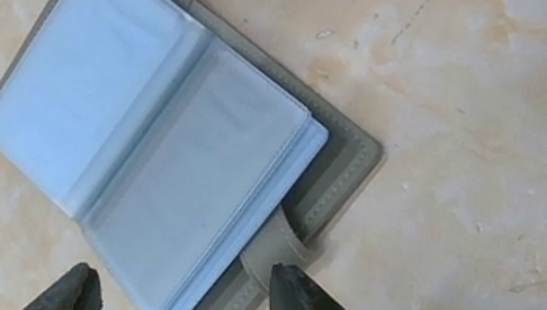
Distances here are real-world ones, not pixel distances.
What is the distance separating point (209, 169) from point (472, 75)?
9.3 centimetres

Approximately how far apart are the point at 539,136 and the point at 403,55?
0.05 meters

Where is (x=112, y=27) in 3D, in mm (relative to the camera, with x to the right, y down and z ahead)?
(-65, -51, 267)

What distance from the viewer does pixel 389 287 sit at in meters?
0.22

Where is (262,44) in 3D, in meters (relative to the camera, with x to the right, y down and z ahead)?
(-0.005, -0.042, 0.261)

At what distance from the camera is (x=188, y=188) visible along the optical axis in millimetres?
244

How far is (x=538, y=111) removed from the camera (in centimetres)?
21.0

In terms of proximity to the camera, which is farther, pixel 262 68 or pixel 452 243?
pixel 262 68

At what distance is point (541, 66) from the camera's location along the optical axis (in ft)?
0.70

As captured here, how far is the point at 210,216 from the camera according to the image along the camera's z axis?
23.6 centimetres

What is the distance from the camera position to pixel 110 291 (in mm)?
268

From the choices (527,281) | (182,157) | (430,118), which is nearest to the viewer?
(527,281)

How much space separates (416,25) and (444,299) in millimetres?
90

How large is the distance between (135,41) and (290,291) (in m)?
0.17

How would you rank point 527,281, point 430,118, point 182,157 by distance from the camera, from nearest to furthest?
point 527,281 → point 430,118 → point 182,157

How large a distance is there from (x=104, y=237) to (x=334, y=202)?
0.09m

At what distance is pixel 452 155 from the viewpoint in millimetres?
219

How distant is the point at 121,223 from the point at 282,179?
0.231ft

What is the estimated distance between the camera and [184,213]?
0.796 ft

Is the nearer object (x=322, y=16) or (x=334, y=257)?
(x=334, y=257)

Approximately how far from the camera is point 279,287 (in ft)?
0.43

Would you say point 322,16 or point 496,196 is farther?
point 322,16

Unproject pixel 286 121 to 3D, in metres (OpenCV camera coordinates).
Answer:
(0.004, -0.011, 0.230)
